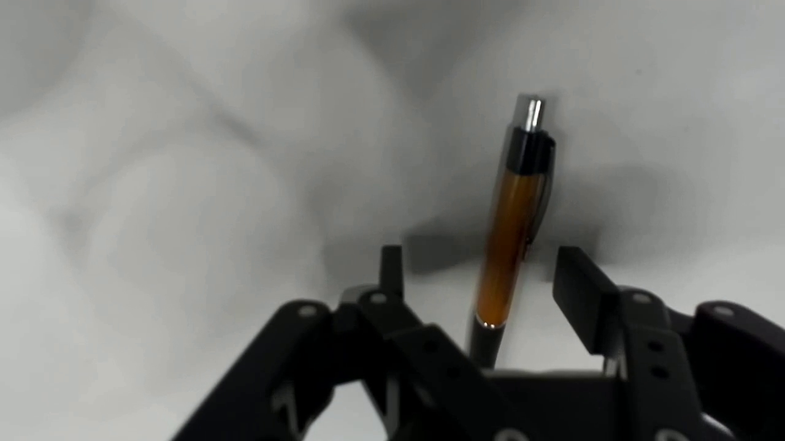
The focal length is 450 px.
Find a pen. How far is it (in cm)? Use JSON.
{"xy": [508, 235], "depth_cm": 16.2}
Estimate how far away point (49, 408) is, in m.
0.215
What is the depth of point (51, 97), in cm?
15.1
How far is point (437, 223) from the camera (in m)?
0.169
